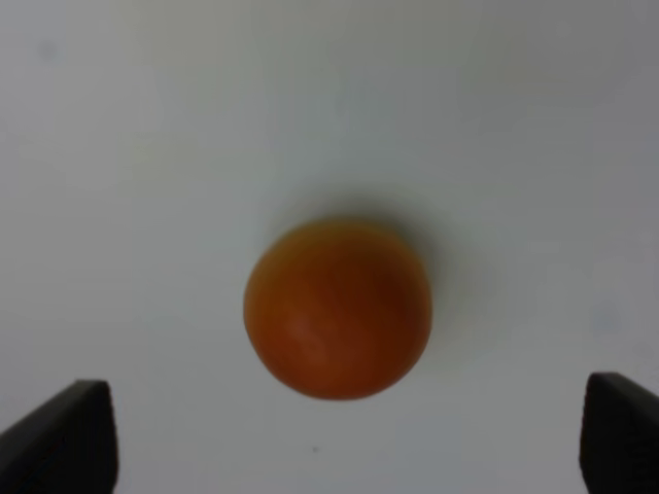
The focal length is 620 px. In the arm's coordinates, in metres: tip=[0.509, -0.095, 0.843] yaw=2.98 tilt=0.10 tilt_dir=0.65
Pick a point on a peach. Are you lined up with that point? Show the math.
Peach: at (337, 308)
Where the gripper would land: (361, 183)
Error right in the image ≈ -0.007 m
Error up in the image ≈ -0.018 m
Image right, in the arm's axes = (cos(yaw), sin(yaw)) = (cos(2.98), sin(2.98)) = (-0.987, 0.161)
Image up, in the arm's axes = (-sin(yaw), cos(yaw)) = (-0.161, -0.987)
Move = error right · image right + error up · image up = -0.007 · (-0.987, 0.161) + (-0.018) · (-0.161, -0.987) = (0.010, 0.017) m
New position = tip + move = (0.509, -0.095) + (0.010, 0.017) = (0.519, -0.078) m
Length of the move = √(0.010² + 0.017²) = 0.01972 m
Lined up (within 0.02 m)? 0.01972 < 0.02, so yes
